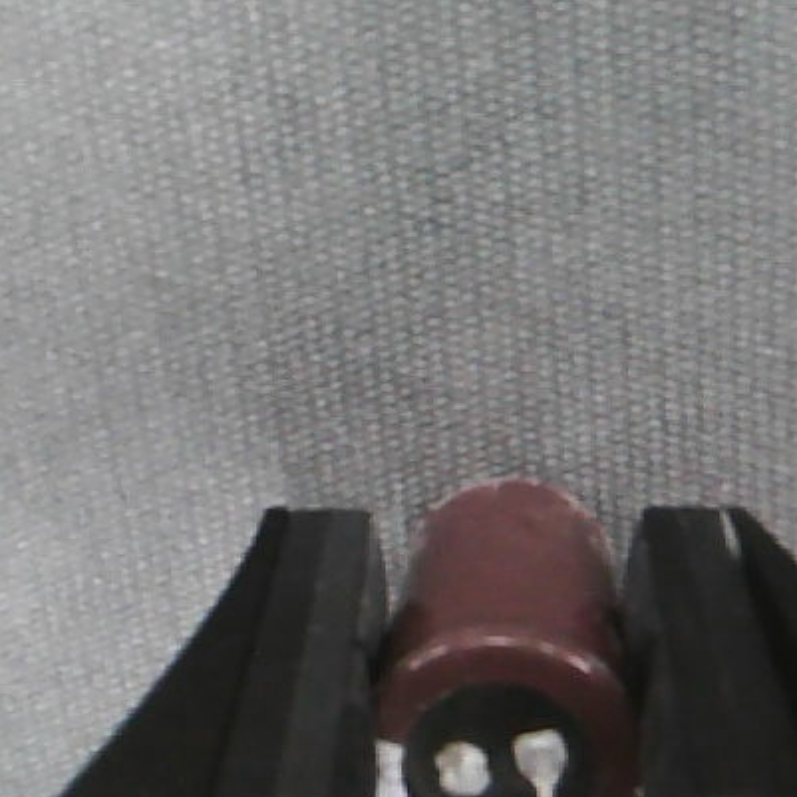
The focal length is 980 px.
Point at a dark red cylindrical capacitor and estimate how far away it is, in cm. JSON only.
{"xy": [501, 654], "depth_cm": 9.1}
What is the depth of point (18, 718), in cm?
14.7
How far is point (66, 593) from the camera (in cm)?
14.1
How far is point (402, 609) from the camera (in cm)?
10.3
